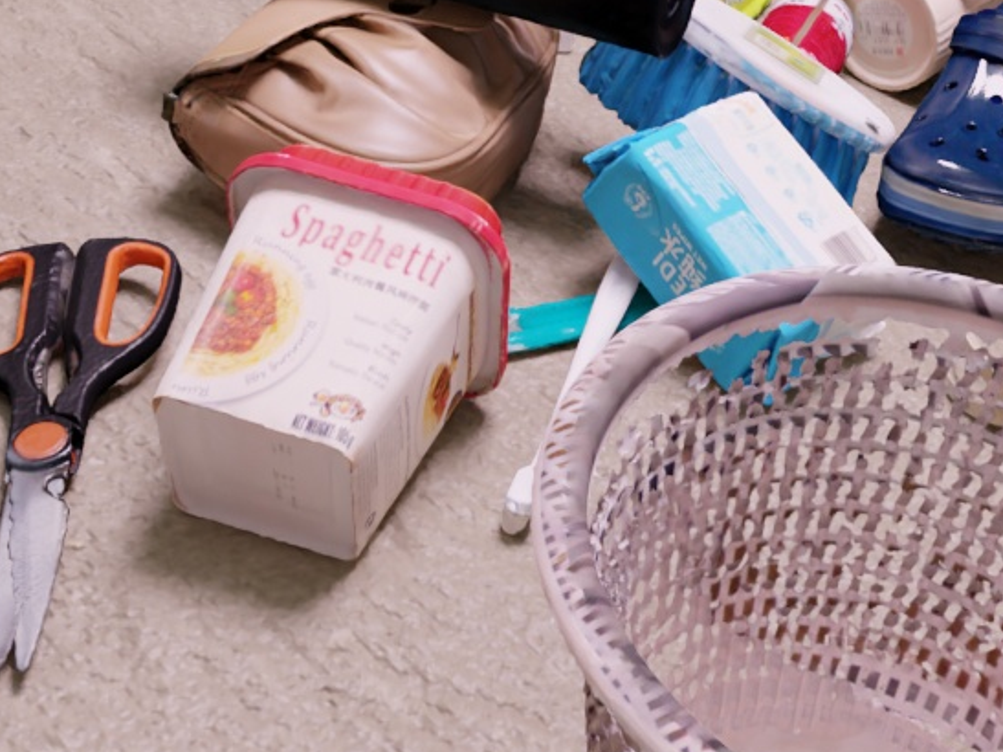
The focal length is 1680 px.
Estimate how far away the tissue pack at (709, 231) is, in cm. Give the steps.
Opposite edges: (612, 262), (892, 262)
Actual size ≈ 12.8 cm
Size in the image = 892 - 612 = 280 px
Depth = focal length · actual size / size in the image = 1680 · 12.8 / 280 = 76.8 cm
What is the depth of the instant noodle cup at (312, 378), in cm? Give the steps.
Opposite edges: (406, 171), (273, 540)
Actual size ≈ 15.1 cm
Size in the image = √((406 - 273)² + (540 - 171)²) = 392 px
Depth = focal length · actual size / size in the image = 1680 · 15.1 / 392 = 64.7 cm
